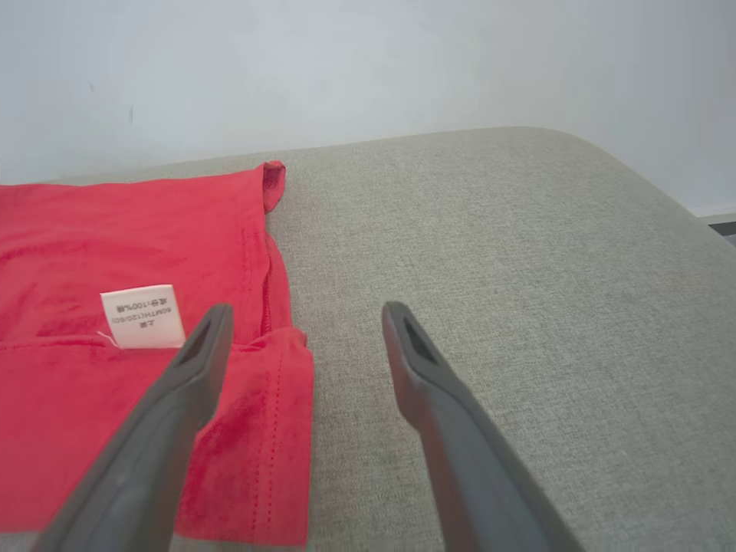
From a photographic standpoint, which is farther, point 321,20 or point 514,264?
point 321,20

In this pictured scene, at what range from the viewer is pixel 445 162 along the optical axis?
1.078ft

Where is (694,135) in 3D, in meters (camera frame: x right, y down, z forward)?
(0.496, -0.213, 0.631)

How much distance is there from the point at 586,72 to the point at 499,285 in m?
0.459

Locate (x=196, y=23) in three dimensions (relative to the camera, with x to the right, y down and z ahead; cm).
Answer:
(-18.1, -26.8, 39.4)

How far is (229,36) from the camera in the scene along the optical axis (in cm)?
40.9

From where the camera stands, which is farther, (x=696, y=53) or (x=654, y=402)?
(x=696, y=53)

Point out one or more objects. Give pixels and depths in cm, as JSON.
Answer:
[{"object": "hem", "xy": [283, 428], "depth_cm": 14.0}]

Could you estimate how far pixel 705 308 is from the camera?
21.7 centimetres

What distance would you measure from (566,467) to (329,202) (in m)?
0.205

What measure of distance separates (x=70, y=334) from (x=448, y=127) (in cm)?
49.9

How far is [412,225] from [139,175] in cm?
24.1

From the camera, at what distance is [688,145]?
2.105 ft

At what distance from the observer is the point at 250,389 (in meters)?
0.149

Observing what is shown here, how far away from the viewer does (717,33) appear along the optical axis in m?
0.531

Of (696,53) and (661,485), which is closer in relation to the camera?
(661,485)

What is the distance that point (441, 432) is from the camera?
0.072m

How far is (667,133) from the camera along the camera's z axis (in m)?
0.619
